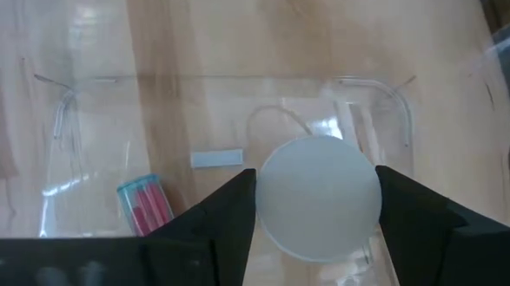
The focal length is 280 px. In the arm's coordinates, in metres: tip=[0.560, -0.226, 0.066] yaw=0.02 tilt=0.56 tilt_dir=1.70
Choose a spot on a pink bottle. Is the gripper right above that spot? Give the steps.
Pink bottle: at (142, 204)
Spot straight below the gripper: (305, 178)
Offset right in the image ≈ -0.094 m
Offset up in the image ≈ -0.013 m
Image right, in the arm's axes = (cos(yaw), sin(yaw)) = (cos(0.02), sin(0.02)) = (1.000, 0.020)
Image up, in the arm's axes = (-sin(yaw), cos(yaw)) = (-0.020, 1.000)
Move = offset right · image right + offset up · image up = -0.094 · (1.000, 0.020) + (-0.013) · (-0.020, 1.000) = (-0.094, -0.015) m
Target = tip + move = (0.560, -0.226) + (-0.094, -0.015) = (0.466, -0.241) m
Distance to move = √((-0.094)² + (-0.015)²) = 0.095 m
Lined up (within 0.02 m)? 0.095 ≥ 0.02, so no
